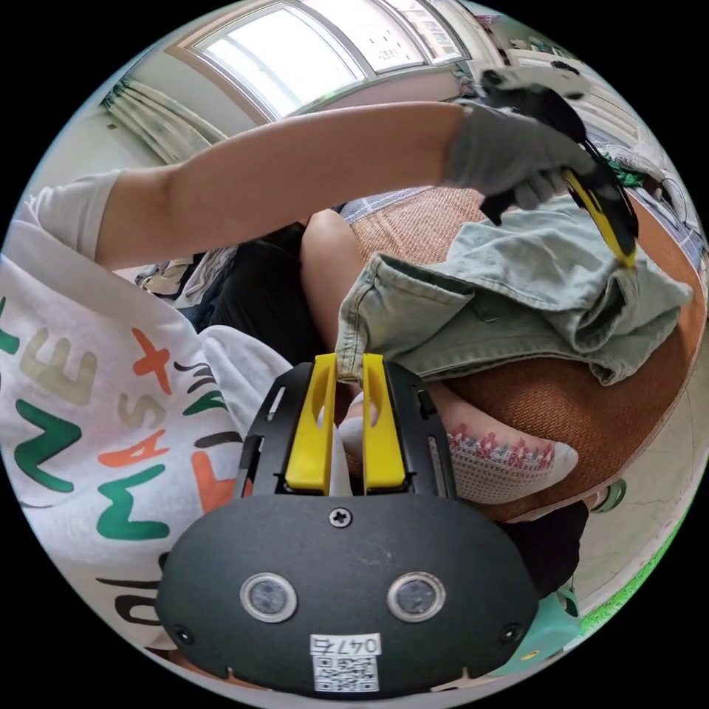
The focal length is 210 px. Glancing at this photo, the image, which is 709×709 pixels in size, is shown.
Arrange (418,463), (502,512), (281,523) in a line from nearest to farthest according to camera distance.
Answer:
1. (281,523)
2. (418,463)
3. (502,512)

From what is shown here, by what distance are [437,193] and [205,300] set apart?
2.701 feet

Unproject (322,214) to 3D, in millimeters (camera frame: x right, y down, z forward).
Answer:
(-73, -322, 390)

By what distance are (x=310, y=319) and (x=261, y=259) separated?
0.517 ft

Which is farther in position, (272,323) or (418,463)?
(272,323)

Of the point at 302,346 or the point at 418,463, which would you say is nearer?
the point at 418,463

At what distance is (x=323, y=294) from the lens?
354 millimetres

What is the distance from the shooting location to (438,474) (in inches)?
2.42

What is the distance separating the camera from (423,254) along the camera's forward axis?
0.451m

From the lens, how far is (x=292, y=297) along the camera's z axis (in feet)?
1.208

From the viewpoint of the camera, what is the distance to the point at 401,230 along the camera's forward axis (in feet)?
1.649

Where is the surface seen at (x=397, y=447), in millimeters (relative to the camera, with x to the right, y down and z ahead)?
(15, 31, 72)

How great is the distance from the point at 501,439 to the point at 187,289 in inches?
33.80

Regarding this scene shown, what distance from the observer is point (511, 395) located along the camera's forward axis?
0.935ft

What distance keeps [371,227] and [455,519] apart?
676mm

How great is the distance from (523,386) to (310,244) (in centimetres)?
46.3

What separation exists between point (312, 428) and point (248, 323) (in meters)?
0.334

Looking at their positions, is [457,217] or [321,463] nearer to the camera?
[321,463]

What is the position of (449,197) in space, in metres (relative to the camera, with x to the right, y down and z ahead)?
(0.287, -0.501, 0.484)

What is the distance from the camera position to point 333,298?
1.129 ft

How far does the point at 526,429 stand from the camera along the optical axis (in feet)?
0.839

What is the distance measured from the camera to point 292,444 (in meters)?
0.072

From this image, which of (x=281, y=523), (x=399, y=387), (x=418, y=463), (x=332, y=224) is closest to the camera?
(x=281, y=523)
